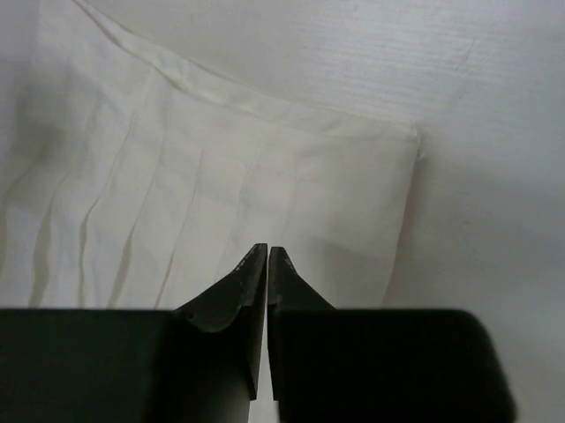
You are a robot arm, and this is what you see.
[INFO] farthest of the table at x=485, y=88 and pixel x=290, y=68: pixel x=290, y=68
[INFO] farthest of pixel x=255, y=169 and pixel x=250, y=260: pixel x=255, y=169
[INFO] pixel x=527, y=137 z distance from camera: 6.8 in
